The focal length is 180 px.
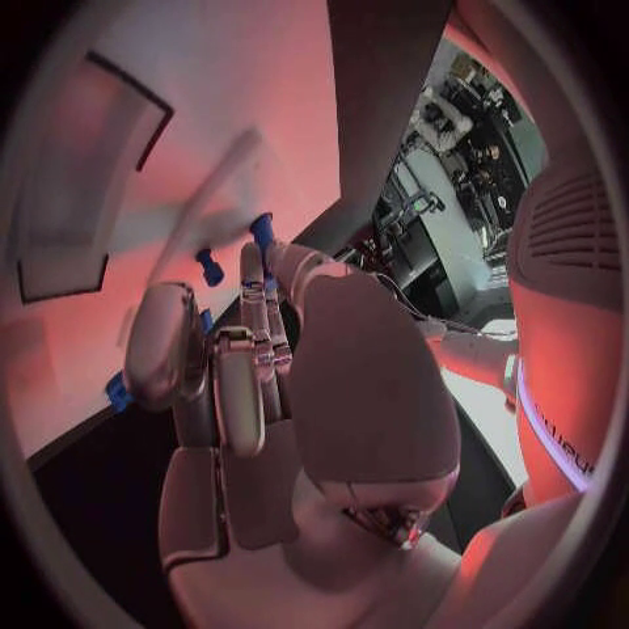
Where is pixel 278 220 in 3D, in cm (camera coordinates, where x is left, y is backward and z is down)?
(3.1, -16.2, -7.3)

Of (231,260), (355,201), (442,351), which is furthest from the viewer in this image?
(442,351)

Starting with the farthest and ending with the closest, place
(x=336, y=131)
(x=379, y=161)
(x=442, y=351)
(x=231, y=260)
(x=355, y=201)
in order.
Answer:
(x=442, y=351) → (x=355, y=201) → (x=379, y=161) → (x=231, y=260) → (x=336, y=131)

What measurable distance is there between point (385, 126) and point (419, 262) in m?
1.386

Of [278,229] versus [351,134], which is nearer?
[351,134]

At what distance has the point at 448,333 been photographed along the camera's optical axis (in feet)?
1.236

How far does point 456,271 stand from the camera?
6.910 feet

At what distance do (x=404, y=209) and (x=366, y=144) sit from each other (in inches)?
50.58

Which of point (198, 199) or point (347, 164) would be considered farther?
point (347, 164)

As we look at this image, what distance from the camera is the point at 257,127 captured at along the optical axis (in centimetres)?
6.8

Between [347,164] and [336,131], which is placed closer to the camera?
[336,131]

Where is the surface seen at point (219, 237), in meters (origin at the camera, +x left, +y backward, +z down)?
(0.065, -0.114, -0.044)

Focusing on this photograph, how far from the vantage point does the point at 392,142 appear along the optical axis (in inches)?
6.61

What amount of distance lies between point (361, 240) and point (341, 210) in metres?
0.363

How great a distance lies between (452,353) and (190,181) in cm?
52.3

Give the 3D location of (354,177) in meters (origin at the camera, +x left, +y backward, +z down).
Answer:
(-0.057, -0.195, -0.139)

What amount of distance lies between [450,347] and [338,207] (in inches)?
15.17

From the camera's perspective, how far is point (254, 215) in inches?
4.95

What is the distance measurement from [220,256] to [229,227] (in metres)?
0.030

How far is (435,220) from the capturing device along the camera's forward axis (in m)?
1.992

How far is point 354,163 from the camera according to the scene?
16.4 centimetres

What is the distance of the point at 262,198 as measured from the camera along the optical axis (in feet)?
0.386

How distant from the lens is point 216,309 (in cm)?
23.7
